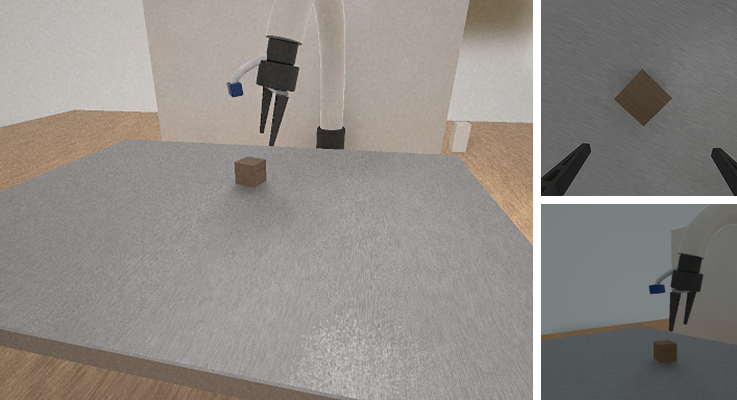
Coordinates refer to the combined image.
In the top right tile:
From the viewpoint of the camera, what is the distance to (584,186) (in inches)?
8.42

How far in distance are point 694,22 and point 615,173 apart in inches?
10.58

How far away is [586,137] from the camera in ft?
0.650

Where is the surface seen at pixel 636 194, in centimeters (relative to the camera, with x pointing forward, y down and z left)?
(20.7, 17.2, 0.4)

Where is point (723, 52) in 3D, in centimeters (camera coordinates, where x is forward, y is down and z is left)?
(15.7, -6.6, -12.2)

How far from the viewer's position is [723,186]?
0.188 metres

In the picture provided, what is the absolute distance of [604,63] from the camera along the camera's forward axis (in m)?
0.176

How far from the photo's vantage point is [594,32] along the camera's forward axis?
171 millimetres

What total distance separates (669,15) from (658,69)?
7.4 centimetres

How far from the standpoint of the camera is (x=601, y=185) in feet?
0.690

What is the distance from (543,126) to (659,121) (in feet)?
0.628

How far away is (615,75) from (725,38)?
166 millimetres

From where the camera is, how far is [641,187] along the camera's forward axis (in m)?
0.203

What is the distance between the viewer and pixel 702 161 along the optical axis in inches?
7.28

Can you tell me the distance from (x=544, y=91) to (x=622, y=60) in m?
0.133

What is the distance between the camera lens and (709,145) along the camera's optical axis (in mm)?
180

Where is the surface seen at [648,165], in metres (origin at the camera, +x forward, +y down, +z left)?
(0.196, 0.116, -0.017)
